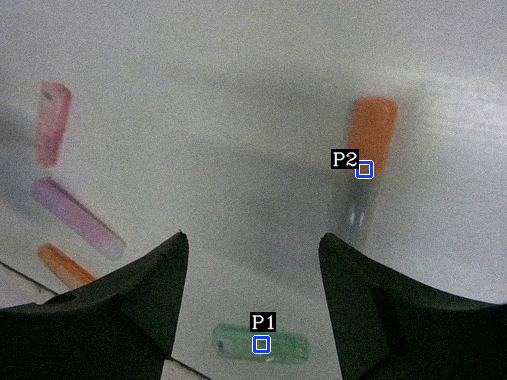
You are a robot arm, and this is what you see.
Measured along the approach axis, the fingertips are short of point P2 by 5.1 cm.
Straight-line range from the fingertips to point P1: 14.4 cm.
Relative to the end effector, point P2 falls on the right.
